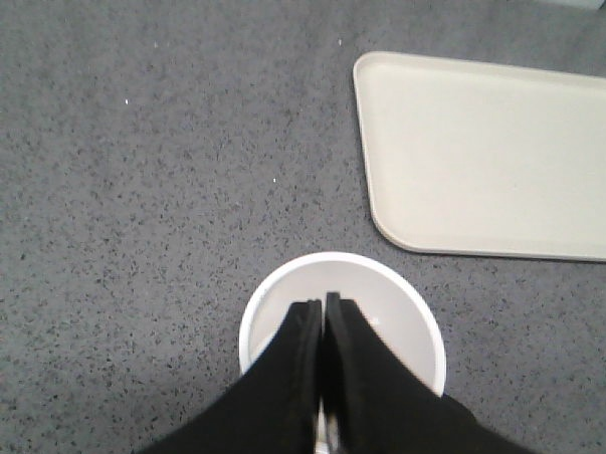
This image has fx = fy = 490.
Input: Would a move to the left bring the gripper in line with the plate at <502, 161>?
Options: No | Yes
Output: No
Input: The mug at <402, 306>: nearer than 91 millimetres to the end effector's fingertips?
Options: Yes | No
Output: No
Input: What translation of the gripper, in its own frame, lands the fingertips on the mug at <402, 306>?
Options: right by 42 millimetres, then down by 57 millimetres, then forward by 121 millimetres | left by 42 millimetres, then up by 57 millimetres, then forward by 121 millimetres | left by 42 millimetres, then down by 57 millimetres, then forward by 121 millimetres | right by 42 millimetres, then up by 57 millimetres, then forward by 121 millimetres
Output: right by 42 millimetres, then down by 57 millimetres, then forward by 121 millimetres
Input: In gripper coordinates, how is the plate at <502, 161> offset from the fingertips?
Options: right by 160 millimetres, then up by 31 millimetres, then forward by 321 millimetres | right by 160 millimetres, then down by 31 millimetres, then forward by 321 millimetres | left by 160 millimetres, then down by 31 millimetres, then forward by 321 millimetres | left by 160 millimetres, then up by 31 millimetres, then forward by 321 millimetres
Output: right by 160 millimetres, then down by 31 millimetres, then forward by 321 millimetres
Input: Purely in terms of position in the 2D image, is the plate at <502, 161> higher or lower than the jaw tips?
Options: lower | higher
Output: higher
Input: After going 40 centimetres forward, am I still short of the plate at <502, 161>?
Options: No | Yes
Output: No
